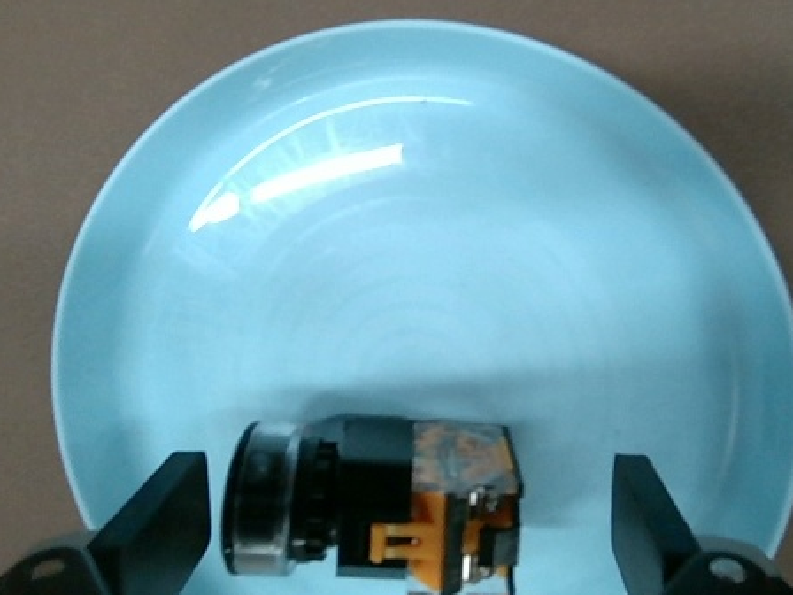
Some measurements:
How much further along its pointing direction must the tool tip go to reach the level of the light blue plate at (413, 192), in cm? 1.7 cm.
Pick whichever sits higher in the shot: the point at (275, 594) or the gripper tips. The gripper tips.
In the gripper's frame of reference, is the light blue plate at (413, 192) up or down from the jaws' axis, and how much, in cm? Up: 7.1 cm.
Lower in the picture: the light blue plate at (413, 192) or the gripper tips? The gripper tips.
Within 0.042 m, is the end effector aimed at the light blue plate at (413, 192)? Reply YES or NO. NO.
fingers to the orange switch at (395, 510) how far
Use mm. 13 mm.
